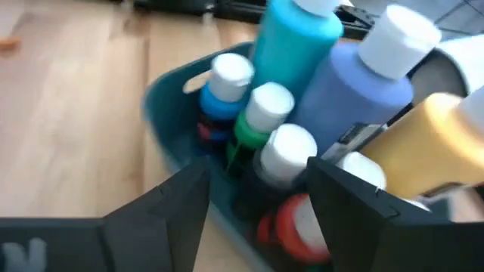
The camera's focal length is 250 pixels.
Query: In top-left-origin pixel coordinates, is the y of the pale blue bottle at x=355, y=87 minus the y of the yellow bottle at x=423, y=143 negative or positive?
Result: Negative
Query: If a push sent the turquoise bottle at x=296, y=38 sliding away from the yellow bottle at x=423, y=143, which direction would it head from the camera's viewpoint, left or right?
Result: Left
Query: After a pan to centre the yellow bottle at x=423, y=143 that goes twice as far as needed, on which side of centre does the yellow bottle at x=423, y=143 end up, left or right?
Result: Left
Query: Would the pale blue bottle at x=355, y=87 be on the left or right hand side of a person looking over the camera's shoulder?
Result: Right
